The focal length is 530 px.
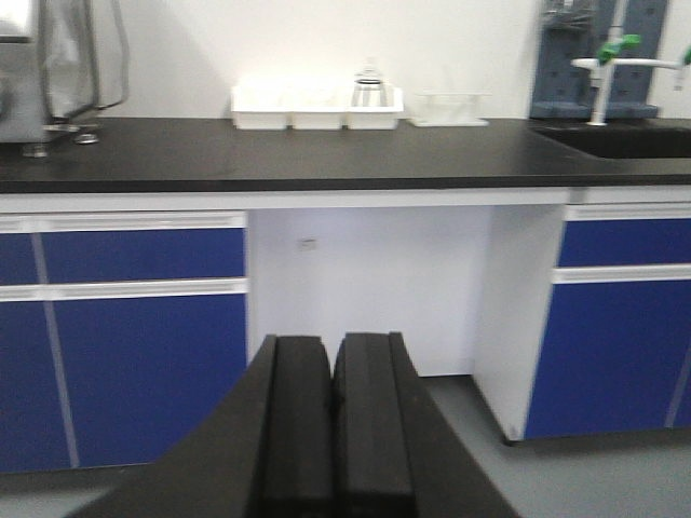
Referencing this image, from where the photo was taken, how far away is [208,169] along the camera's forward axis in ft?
3.498

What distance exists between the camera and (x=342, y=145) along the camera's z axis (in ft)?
4.275

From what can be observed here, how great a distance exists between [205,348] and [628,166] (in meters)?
0.974

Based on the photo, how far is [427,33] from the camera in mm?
1643

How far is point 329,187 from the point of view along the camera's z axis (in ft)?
3.363

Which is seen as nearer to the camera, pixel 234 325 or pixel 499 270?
pixel 234 325

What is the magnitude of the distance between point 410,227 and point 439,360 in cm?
45.4

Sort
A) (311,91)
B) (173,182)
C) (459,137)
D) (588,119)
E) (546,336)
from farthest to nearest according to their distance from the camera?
(588,119) > (311,91) > (459,137) > (546,336) > (173,182)

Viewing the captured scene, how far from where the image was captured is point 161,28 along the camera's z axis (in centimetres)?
156.4

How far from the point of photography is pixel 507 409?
1404mm

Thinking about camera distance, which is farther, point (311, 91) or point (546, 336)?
point (311, 91)

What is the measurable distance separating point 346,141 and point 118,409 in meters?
0.810

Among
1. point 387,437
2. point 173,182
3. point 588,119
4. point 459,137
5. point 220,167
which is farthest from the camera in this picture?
point 588,119

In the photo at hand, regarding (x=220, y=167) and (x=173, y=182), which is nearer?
(x=173, y=182)

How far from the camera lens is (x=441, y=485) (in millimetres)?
71

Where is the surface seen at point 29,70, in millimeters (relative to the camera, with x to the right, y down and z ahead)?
(-597, -324, 1061)

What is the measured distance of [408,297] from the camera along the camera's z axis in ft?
5.089

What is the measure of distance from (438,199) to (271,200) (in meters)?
0.330

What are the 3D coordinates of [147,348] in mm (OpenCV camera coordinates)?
(-388, 236, 1121)

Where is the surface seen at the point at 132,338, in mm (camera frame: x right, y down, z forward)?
(-415, 214, 1110)

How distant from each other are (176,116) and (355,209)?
661mm

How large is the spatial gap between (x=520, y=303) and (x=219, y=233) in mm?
749

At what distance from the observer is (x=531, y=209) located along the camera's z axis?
1.254 meters
